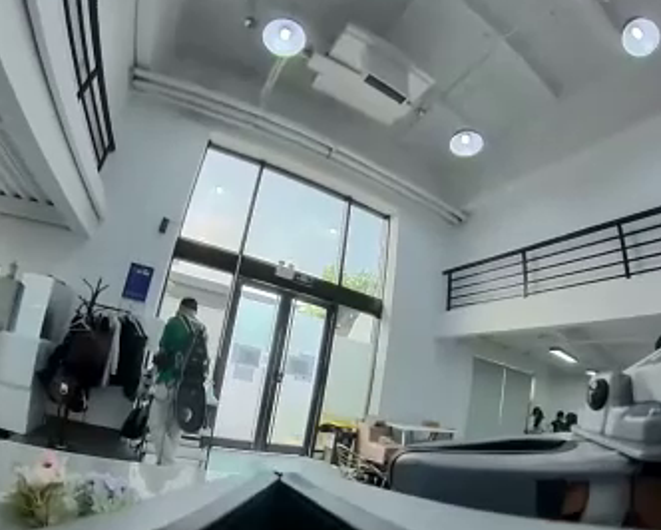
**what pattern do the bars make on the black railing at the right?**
They make long parallel lines running along the railing, broken up by posts.

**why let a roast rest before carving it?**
Resting lets the juices settle back into the meat so less runs out when you cut it.

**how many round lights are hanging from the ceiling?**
There are three round ceiling lights.

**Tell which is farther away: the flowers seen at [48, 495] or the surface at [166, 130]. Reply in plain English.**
The farther one is the surface at [166, 130].

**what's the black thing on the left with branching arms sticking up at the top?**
It's a coat rack.

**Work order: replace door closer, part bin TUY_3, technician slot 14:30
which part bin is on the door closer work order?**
The part bin is TUY_3.

